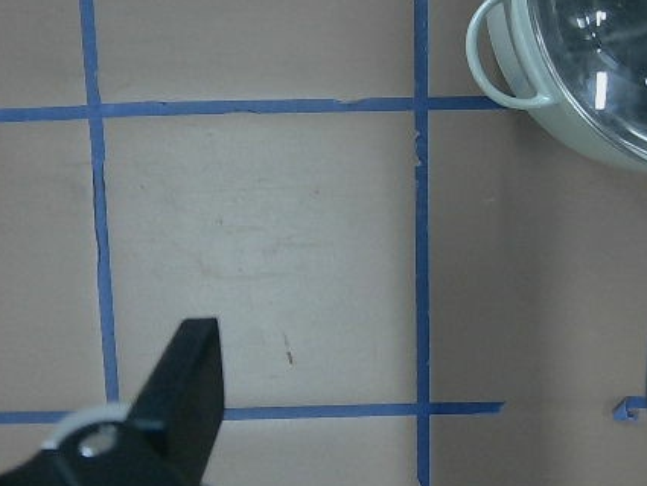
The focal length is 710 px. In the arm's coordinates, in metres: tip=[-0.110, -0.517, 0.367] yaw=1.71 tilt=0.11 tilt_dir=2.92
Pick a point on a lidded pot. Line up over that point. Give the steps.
Lidded pot: pixel (539, 89)
Spot straight below the gripper: (390, 163)
Gap right in the image ≈ 0.083 m
Gap up in the image ≈ 0.054 m
Image right, in the arm's axes = (cos(yaw), sin(yaw)) = (cos(1.71), sin(1.71)) = (-0.139, 0.990)
Image up, in the arm's axes = (-sin(yaw), cos(yaw)) = (-0.990, -0.139)
Move = gap right * image right + gap up * image up = 0.083 * (-0.139, 0.990) + 0.054 * (-0.990, -0.139) = (-0.065, 0.075) m
Goal = tip + move = (-0.110, -0.517) + (-0.065, 0.075) = (-0.175, -0.442) m
Distance to move = sqrt((-0.065)^2 + 0.075^2) = 0.099 m
Lined up to begin with (within 0.02 m)? 0.099 >= 0.02, so no
